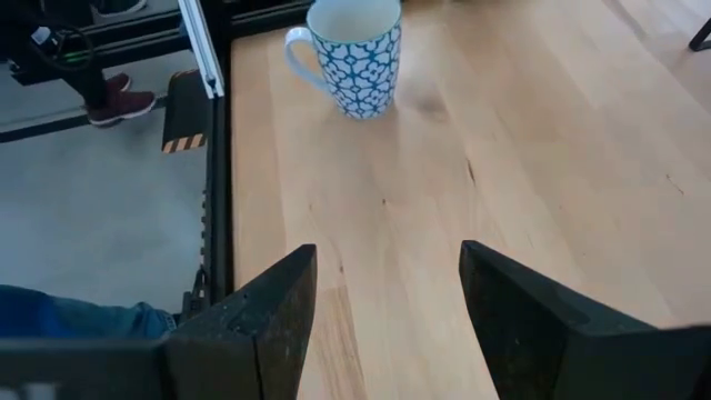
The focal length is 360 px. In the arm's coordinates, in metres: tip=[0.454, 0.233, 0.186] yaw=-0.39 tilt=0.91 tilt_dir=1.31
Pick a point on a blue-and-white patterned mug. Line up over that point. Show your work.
Blue-and-white patterned mug: at (357, 56)
Going straight down, the gripper lands at: (411, 351)
Gap right in the image ≈ -0.025 m
Gap up in the image ≈ 0.220 m
Image right, in the arm's axes = (cos(yaw), sin(yaw)) = (cos(-0.39), sin(-0.39)) = (0.925, -0.380)
Image up, in the arm's axes = (-sin(yaw), cos(yaw)) = (0.380, 0.925)
Move = gap right × image right + gap up × image up = -0.025 × (0.925, -0.380) + 0.220 × (0.380, 0.925) = (0.060, 0.213) m
Target = tip + move = (0.454, 0.233) + (0.060, 0.213) = (0.514, 0.446) m
Length of the move = √(0.060² + 0.213²) = 0.221 m
Lined up already (within 0.02 m)? 0.221 ≥ 0.02, so no
